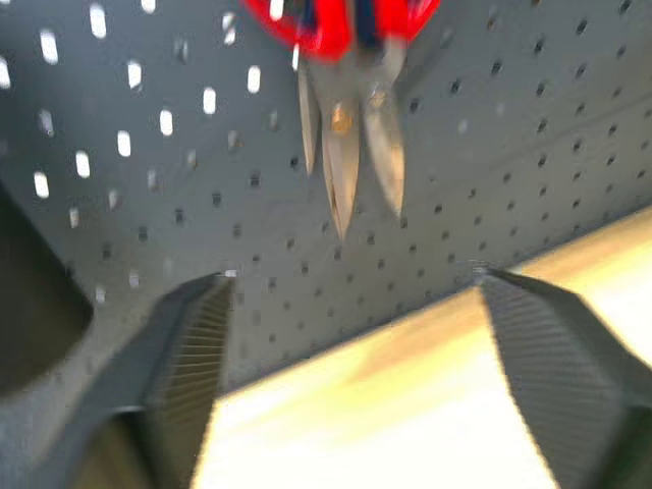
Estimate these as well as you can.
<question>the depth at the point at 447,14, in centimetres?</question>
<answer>18.5</answer>
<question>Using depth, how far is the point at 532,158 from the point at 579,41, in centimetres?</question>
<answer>6.7</answer>
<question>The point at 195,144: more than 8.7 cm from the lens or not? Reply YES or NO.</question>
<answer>YES</answer>
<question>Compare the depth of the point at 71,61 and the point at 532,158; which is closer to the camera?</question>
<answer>point at 71,61</answer>
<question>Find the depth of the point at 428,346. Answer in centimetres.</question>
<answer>29.6</answer>
